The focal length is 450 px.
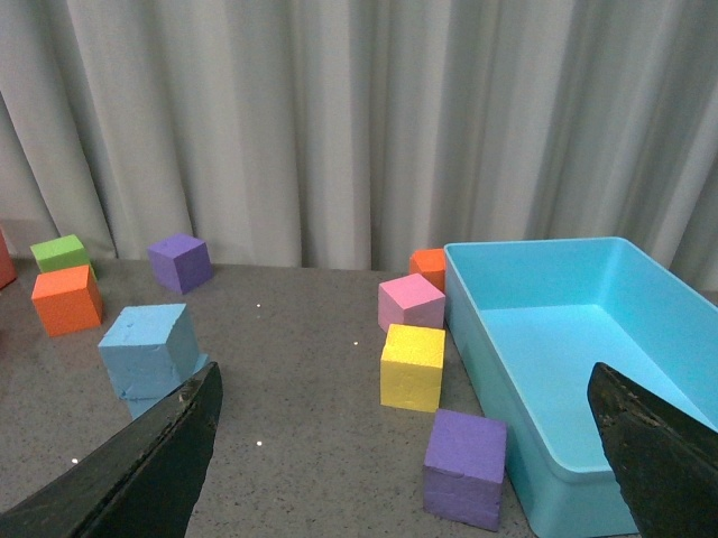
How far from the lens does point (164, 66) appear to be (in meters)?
0.579

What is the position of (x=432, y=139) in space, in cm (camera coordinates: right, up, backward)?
(9.9, 18.5, -61.0)

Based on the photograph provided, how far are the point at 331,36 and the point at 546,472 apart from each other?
1.702 ft

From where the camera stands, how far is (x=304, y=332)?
22.09 inches

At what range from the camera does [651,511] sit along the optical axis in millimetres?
81

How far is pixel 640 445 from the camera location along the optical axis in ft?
0.272

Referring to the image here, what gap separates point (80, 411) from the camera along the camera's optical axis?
451mm

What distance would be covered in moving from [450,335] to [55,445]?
0.429m

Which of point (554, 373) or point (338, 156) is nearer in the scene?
point (554, 373)

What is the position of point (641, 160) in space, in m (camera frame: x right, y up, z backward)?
(0.393, 0.159, -0.618)

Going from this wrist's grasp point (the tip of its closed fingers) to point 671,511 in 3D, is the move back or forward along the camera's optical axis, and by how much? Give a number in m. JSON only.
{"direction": "back", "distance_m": 0.024}

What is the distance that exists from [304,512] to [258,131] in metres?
0.462

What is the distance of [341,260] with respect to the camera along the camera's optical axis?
0.712m

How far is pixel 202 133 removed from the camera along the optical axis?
627mm

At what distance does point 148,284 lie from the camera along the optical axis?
66.0 centimetres

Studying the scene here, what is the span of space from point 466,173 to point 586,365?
1.093 feet

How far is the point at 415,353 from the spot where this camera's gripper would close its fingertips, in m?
0.335

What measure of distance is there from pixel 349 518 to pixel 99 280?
532 millimetres

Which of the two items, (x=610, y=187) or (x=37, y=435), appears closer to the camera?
(x=37, y=435)

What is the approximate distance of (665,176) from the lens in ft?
2.063

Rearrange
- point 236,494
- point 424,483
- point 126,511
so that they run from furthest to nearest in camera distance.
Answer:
1. point 236,494
2. point 424,483
3. point 126,511

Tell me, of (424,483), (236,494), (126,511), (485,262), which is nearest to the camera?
(126,511)

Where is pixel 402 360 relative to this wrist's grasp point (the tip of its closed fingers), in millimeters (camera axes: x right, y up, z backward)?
(32, -58, -321)

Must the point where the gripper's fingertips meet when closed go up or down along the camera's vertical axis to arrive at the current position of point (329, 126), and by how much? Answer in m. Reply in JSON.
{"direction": "up", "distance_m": 0.224}

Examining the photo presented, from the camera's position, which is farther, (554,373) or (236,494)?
(554,373)

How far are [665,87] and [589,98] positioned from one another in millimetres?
88

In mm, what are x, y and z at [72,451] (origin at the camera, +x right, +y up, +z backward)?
(-267, -164, -411)
